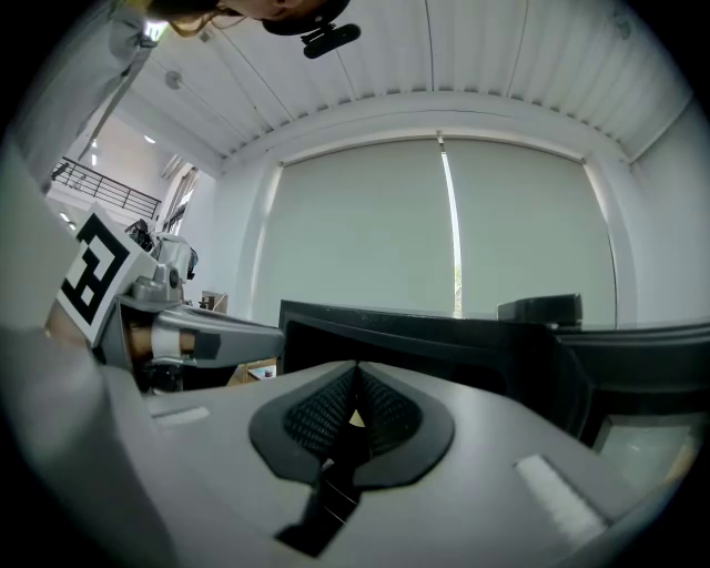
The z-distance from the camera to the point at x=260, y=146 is 1493 mm.
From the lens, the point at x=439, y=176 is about 1117 mm away.
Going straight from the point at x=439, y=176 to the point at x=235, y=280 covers 1948 mm.
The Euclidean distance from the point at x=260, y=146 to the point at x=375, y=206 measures 1639 mm.
